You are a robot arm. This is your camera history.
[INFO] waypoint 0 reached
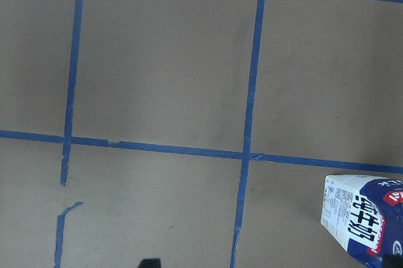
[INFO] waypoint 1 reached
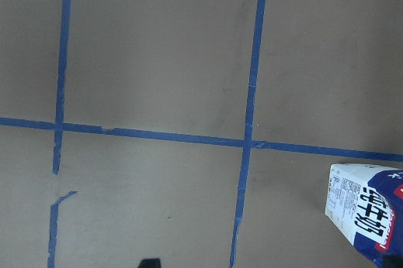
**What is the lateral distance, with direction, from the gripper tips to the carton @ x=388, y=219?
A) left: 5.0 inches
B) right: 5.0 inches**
B)

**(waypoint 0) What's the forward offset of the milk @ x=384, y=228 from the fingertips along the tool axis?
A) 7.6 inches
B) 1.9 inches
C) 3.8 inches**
A)

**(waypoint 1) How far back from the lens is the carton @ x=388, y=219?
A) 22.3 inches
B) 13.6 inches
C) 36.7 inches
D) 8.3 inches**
B)

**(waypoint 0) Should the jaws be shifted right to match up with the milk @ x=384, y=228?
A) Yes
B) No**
A)

